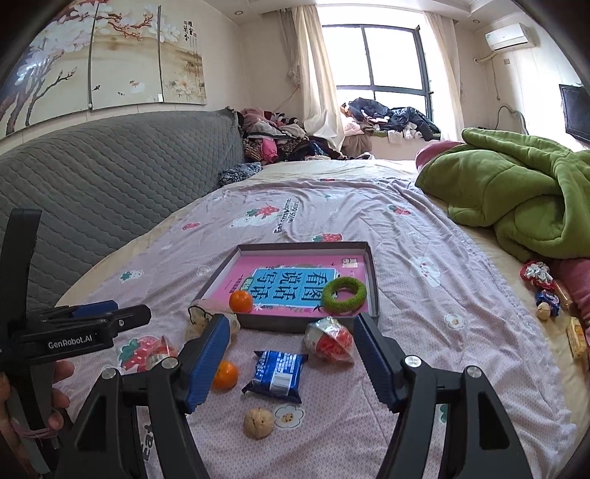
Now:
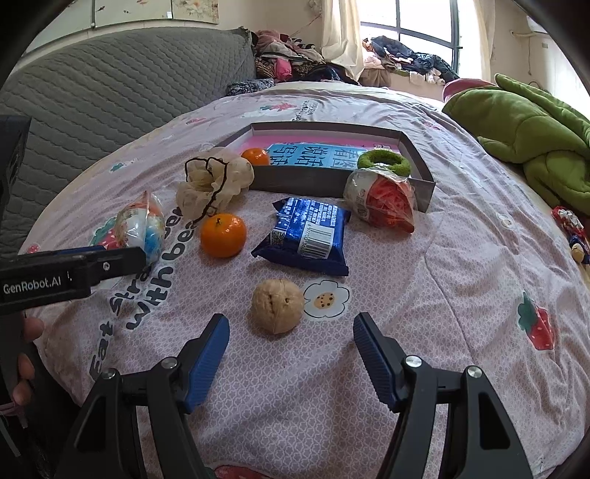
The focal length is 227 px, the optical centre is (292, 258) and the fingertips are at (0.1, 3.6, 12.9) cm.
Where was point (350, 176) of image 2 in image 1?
[307, 326]
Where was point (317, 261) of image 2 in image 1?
[281, 396]
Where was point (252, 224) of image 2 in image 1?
[242, 363]
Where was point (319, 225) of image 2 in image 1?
[282, 373]
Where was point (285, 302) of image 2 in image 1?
[261, 423]
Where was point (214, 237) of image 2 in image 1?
[217, 379]
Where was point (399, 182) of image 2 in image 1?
[337, 337]
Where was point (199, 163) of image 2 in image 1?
[199, 311]
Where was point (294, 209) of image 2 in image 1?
[267, 361]
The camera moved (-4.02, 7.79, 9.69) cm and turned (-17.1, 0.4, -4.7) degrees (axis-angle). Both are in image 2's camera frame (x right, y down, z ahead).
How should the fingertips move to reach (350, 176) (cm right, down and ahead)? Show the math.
Match in image 1: (307, 326)
Lens distortion: too large to triangulate
Depth by eye ≈ 20.0 cm
Right of the camera ≈ 5.4 cm
Down from the camera ≈ -7.7 cm
From the fingertips = (right, down, depth) - fingertips = (5.4, -7.7, 20.0) - (0.1, 3.6, 12.9) = (5.3, -11.3, 7.1) cm
Would the fingertips close on that exact spot? no
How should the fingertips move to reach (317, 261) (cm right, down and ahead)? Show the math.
Match in image 1: (281, 396)
Lens distortion: too large to triangulate
Depth by eye ≈ 15.6 cm
Right of the camera = (x - centre x) * depth / focal length = (317 - 292) * 15.6 / 227 = 1.7 cm
Down from the camera = (y - centre y) * depth / focal length = (261 - 258) * 15.6 / 227 = 0.2 cm
From the fingertips = (right, down, depth) - fingertips = (1.7, 0.2, 15.6) - (0.1, 3.6, 12.9) = (1.6, -3.4, 2.7) cm
Would the fingertips close on that exact spot? no
